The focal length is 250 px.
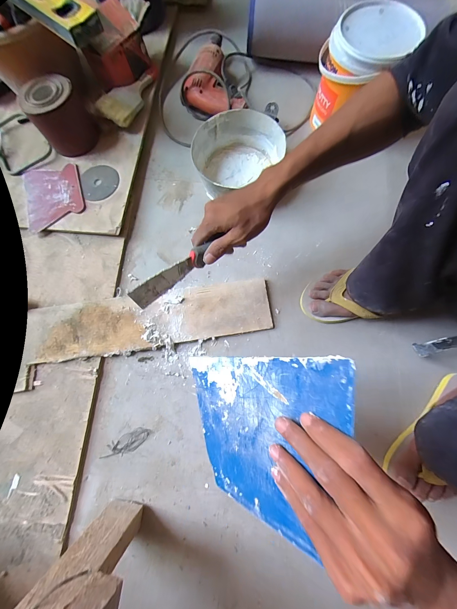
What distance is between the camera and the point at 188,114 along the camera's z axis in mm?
605

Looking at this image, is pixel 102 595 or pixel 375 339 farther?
pixel 375 339

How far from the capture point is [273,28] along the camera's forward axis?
0.656 metres

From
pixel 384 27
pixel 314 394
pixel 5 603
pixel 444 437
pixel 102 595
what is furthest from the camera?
pixel 384 27

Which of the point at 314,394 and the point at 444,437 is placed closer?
the point at 314,394

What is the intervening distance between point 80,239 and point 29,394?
0.315 m

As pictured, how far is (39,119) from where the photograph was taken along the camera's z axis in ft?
1.632

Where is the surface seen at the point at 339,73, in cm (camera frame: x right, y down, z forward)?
(20.7, -43.0, 46.0)

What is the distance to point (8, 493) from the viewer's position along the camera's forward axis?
1.345 feet

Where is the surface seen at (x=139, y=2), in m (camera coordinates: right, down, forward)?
(-0.197, -0.668, 0.546)

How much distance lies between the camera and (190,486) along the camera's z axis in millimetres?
415

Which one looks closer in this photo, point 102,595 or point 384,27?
point 102,595

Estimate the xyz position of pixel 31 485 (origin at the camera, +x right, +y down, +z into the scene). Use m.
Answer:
(-0.329, 0.303, 0.413)

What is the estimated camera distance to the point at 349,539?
0.490 feet

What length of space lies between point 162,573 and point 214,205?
562 mm

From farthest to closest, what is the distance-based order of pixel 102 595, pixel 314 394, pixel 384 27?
1. pixel 384 27
2. pixel 102 595
3. pixel 314 394

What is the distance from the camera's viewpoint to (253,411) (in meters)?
0.233

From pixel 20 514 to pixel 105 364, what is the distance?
26.1 centimetres

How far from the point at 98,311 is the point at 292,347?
380 millimetres

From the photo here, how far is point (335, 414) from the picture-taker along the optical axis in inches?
6.70

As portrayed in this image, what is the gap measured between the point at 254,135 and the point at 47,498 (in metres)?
0.808

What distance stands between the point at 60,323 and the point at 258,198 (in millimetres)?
432

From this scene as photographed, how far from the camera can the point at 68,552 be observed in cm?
30.8
